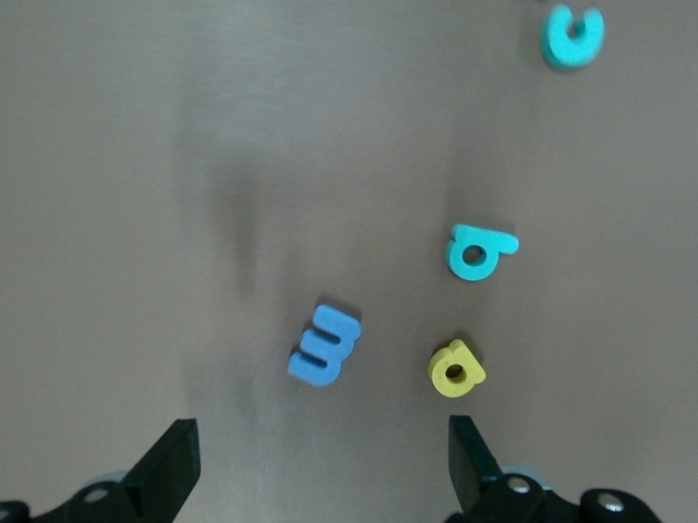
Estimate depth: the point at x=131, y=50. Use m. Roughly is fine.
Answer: About 0.17 m.
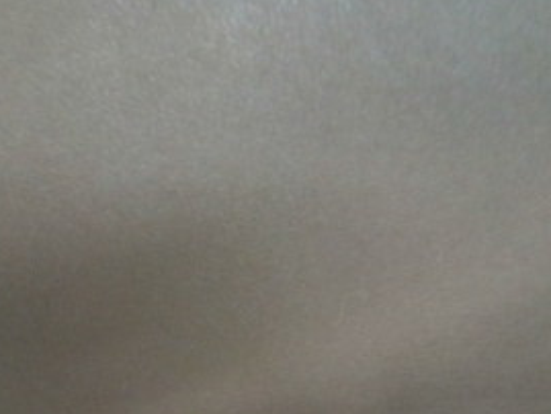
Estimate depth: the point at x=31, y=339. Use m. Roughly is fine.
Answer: About 0.14 m.
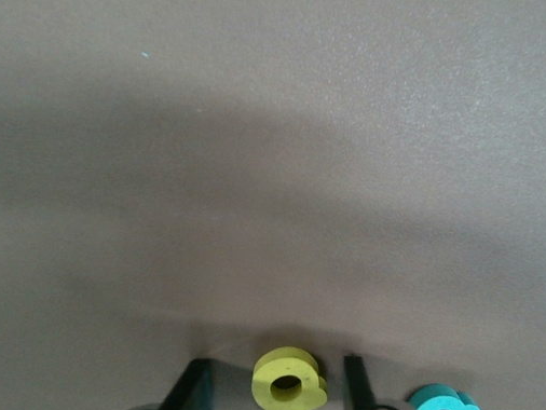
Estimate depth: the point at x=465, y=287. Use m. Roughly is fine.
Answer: About 0.15 m.
